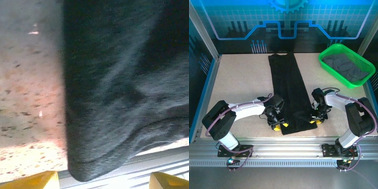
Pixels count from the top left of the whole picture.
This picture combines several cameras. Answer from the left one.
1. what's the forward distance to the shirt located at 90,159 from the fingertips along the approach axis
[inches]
0.4 inches
